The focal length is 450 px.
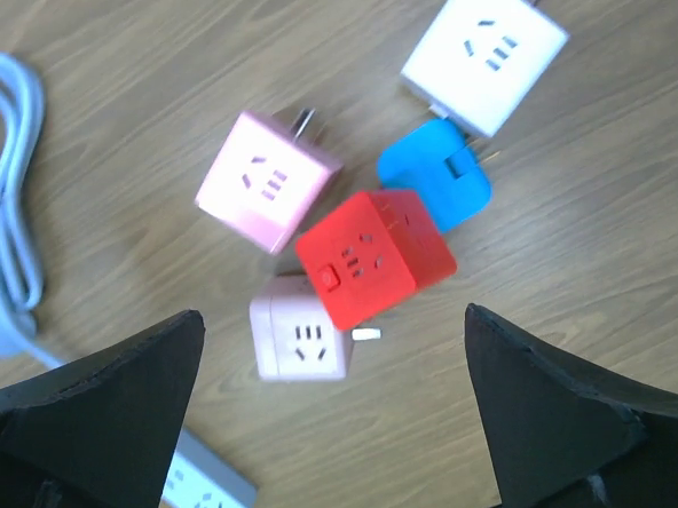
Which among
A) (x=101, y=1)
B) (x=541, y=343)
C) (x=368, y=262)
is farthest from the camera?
(x=101, y=1)

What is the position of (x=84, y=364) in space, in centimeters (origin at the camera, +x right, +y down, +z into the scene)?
(-5.5, 2.4, 9.7)

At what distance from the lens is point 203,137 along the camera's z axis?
12.21 inches

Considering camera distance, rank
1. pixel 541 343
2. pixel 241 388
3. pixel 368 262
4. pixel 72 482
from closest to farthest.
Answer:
pixel 72 482 → pixel 541 343 → pixel 368 262 → pixel 241 388

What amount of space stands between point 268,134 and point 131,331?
0.685 ft

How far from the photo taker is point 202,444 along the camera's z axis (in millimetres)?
372

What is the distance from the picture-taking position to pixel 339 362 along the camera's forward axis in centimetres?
27.5

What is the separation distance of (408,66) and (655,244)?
20.4 centimetres

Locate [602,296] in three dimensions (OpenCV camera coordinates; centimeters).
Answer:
(18.0, 2.9, 30.3)

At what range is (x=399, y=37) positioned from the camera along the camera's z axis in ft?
0.915

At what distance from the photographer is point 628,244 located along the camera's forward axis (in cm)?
29.2

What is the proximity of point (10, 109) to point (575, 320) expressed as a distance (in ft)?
1.342

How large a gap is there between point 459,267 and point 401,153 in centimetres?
8.9

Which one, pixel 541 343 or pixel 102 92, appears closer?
pixel 541 343

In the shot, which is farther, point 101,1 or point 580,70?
point 101,1

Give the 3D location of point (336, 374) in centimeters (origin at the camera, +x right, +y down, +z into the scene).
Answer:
(-0.2, 7.4, 27.8)

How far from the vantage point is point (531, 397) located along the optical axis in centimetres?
9.3

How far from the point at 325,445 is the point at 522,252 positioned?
213mm

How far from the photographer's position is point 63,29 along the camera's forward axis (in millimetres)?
303

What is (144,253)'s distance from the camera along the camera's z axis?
1.106ft

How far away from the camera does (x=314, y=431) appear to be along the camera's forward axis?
0.358 metres

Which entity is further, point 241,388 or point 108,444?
point 241,388

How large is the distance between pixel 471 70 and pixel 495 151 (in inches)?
3.06
